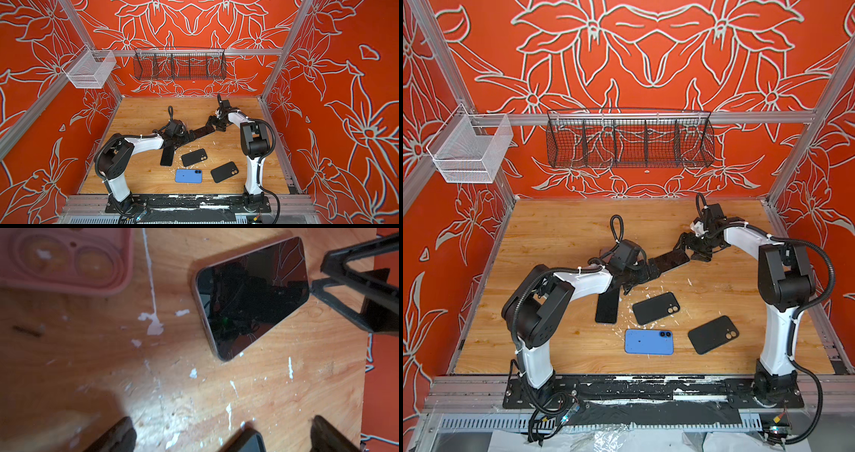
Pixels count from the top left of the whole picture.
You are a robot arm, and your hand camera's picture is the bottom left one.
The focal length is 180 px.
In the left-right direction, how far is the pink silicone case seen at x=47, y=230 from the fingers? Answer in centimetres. left by 7.6 cm
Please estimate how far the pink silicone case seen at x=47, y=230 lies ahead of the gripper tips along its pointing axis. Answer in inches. 1.1 in
